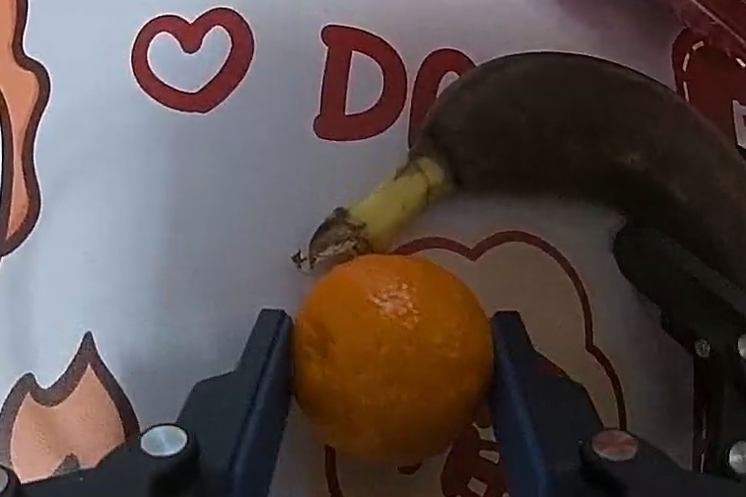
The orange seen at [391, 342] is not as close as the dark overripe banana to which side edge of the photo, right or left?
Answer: right
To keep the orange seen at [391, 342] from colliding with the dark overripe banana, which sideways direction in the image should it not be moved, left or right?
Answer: right
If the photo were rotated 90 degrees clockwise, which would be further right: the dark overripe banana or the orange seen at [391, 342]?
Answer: the dark overripe banana
